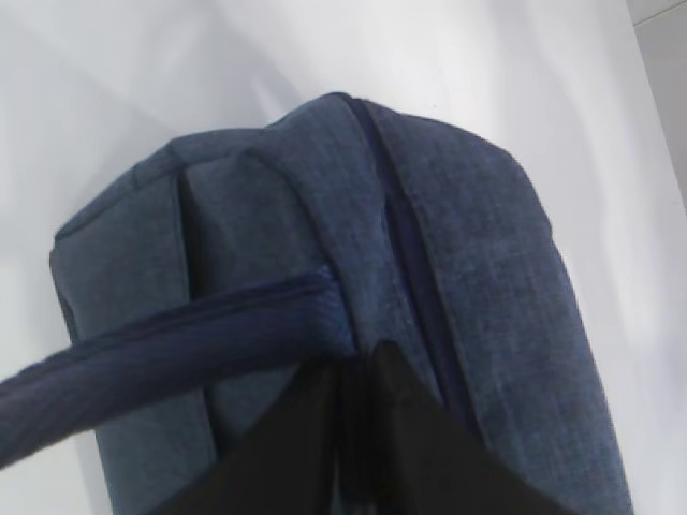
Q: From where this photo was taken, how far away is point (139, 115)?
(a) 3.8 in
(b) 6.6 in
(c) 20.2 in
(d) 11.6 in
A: (d) 11.6 in
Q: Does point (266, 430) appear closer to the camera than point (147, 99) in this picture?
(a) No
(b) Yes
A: (b) Yes
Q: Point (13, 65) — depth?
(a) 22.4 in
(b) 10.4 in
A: (b) 10.4 in
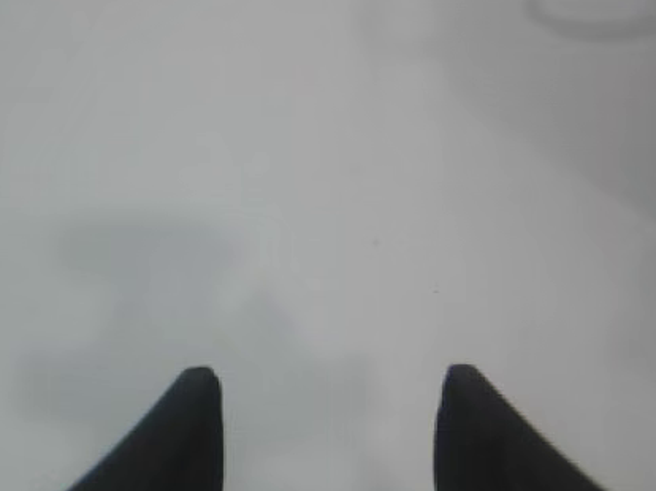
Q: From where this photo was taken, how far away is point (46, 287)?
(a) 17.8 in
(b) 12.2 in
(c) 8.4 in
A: (a) 17.8 in
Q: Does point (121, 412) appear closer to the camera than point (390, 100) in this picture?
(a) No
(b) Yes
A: (b) Yes
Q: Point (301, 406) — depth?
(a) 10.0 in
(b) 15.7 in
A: (b) 15.7 in
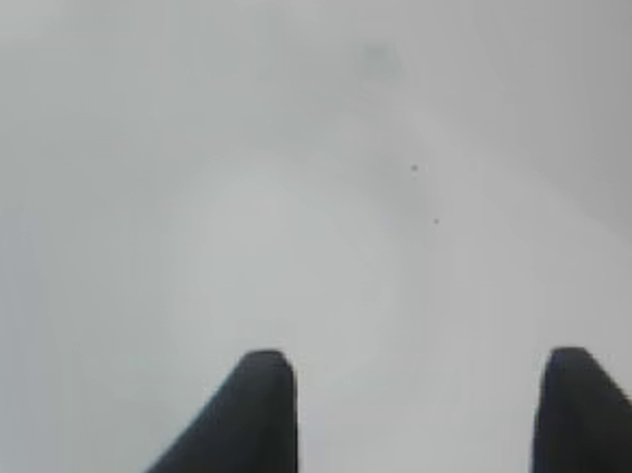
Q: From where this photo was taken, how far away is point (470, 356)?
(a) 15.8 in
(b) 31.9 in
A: (a) 15.8 in
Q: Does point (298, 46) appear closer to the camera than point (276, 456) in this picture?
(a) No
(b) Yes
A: (a) No
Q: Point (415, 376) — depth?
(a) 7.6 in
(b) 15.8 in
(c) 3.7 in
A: (b) 15.8 in
